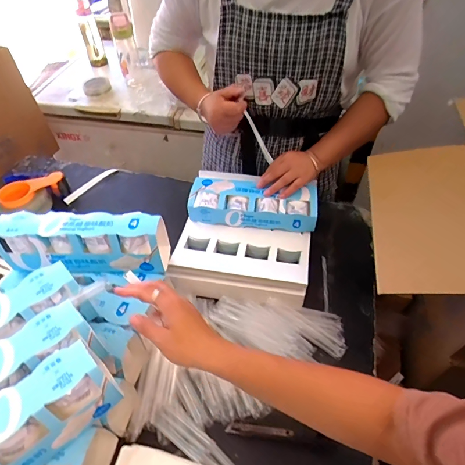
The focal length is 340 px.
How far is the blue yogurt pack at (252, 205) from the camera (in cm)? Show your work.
Opposite edges: (188, 197), (317, 208)
True size across the view: about 29.3 cm
Size in pixels = sqrt((317 - 188)^2 + (208 - 197)^2) = 129 px
Distance from the camera = focal length * true size / size in pixels = 340 * 29.3 / 129 = 77.2 cm
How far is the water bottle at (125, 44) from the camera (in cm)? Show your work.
Opposite edges: (117, 11), (134, 86)
True size across the view: about 26.9 cm
Size in pixels = sqrt((134 - 117)^2 + (86 - 11)^2) = 77 px
Distance from the camera = focal length * true size / size in pixels = 340 * 26.9 / 77 = 118.8 cm
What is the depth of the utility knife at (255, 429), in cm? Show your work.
Opposite edges: (225, 427), (294, 433)
True size across the view: about 10.5 cm
Size in pixels = sqrt((294 - 225)^2 + (433 - 427)^2) = 69 px
Distance from the camera = focal length * true size / size in pixels = 340 * 10.5 / 69 = 51.7 cm
